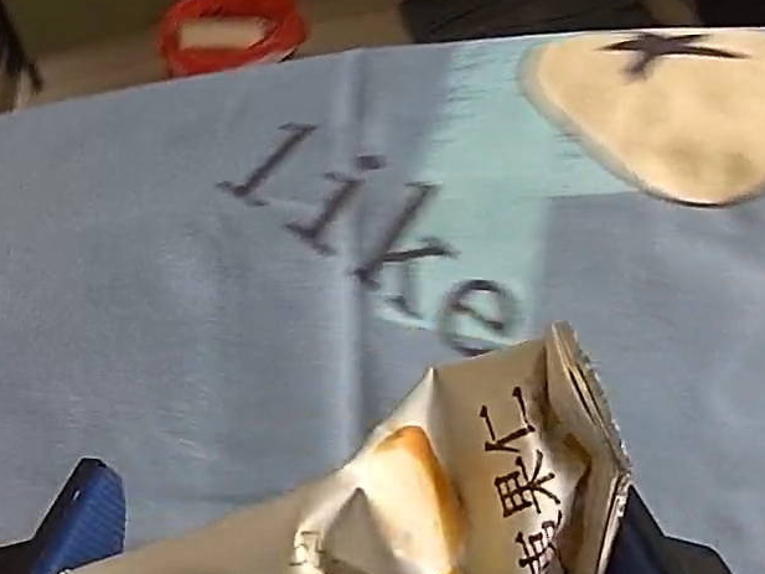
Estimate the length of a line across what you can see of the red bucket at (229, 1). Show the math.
Actual size ≈ 23.1 cm
Opposite edges: (161, 38), (298, 13)
Apparent size = √((298 - 161)² + (38 - 13)²) = 139 px
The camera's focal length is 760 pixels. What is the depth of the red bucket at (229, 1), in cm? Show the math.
Distance from the camera = focal length × actual size / apparent size = 760 × 23.1 / 139 = 126.3 cm
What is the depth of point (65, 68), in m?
1.403
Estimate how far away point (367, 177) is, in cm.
20.1
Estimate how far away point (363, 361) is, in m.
0.180
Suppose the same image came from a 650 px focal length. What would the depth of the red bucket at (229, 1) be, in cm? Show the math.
Distance from the camera = focal length × actual size / apparent size = 650 × 23.1 / 139 = 108.0 cm
